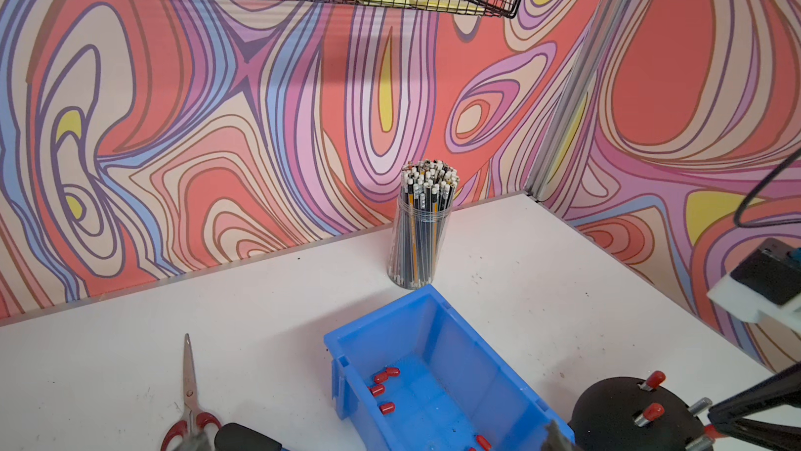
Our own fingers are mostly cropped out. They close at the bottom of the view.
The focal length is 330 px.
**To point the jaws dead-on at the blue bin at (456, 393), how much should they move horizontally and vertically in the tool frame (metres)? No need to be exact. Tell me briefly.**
You'd move 0.11 metres to the right and 0.25 metres down.

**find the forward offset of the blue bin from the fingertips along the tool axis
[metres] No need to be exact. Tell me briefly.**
0.25 metres from the fingertips.

